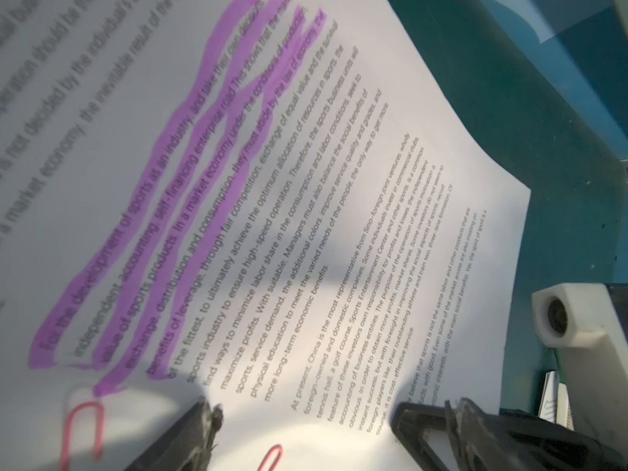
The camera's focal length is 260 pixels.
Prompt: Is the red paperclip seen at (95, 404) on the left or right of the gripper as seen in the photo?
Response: Left

